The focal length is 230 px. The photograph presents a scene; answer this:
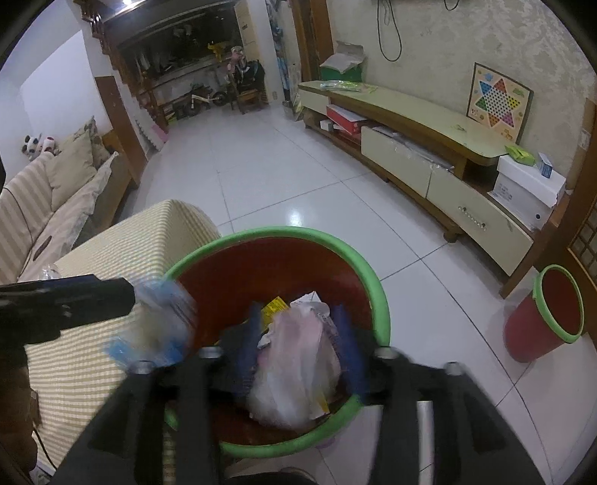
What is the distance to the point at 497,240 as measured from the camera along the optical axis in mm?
568

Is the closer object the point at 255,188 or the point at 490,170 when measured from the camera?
the point at 490,170

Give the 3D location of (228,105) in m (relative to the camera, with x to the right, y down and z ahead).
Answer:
(-1.178, -2.341, 3.346)

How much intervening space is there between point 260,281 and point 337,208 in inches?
30.20

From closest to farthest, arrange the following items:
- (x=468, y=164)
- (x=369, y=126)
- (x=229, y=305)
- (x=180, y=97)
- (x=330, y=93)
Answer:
(x=229, y=305) < (x=468, y=164) < (x=369, y=126) < (x=330, y=93) < (x=180, y=97)

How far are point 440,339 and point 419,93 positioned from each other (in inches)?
48.95

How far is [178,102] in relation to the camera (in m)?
3.321

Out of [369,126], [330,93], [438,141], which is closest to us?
[438,141]

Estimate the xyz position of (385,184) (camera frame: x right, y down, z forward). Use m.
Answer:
(0.443, -0.299, 1.105)

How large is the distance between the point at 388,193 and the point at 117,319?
1117mm

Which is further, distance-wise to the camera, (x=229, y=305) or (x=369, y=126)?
(x=369, y=126)

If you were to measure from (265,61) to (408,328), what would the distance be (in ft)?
9.955

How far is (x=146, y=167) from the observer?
1970 mm

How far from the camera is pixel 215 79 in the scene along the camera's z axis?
3.432 m

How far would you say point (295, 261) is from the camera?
0.937 feet

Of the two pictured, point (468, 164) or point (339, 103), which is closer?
point (468, 164)

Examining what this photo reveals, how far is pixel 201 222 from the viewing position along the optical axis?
51.8 cm

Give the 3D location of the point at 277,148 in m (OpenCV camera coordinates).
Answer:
(-0.153, -0.679, 1.585)

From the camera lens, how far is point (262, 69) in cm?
224.6

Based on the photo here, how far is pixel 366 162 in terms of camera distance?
1.198 m

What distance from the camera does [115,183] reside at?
1205 mm

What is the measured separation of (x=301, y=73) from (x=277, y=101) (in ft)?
2.204

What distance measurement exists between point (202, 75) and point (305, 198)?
4.083 metres
